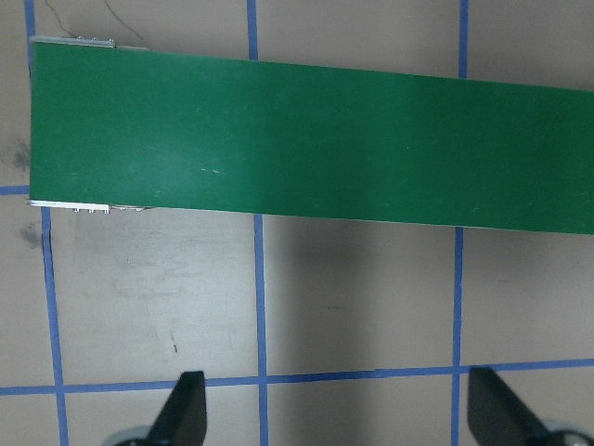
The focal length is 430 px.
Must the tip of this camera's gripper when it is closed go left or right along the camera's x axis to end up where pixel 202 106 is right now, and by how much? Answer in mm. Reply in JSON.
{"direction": "left", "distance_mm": 109}

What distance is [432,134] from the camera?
0.44 metres

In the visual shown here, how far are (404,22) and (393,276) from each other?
11.76 inches

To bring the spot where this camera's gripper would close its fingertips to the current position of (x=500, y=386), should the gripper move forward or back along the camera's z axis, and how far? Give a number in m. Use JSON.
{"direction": "back", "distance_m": 0.032}

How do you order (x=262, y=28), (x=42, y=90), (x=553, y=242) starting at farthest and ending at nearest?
(x=553, y=242) → (x=262, y=28) → (x=42, y=90)

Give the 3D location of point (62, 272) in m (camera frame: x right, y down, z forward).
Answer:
(-0.277, 0.059, 0.498)

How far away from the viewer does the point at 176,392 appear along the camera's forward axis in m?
0.13

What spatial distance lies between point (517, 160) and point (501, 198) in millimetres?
43

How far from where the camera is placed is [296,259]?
514mm

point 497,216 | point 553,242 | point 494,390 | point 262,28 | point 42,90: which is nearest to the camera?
point 494,390

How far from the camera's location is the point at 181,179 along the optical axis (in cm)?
42.7

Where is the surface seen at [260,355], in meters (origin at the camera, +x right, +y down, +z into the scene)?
(-0.050, 0.162, 0.522)

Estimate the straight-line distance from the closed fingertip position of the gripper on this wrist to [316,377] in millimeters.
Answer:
393

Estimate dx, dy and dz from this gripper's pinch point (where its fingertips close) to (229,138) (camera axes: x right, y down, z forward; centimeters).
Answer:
(-8.3, -14.2, 26.8)

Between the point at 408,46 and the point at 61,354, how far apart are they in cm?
54.6

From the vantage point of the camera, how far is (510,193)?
454 mm

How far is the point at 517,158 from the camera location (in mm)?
451

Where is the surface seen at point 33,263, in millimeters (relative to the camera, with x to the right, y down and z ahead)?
(-309, 48, 495)

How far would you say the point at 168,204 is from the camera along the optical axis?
0.43 metres

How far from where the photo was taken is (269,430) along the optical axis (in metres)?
0.53

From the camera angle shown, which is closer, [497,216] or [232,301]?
[497,216]

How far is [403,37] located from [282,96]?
178 millimetres

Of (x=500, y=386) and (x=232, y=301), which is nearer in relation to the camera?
(x=500, y=386)

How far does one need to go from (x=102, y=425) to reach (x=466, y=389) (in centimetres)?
45.2

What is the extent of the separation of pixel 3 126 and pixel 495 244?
1.937ft

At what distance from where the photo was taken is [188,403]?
125mm

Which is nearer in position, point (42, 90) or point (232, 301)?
point (42, 90)
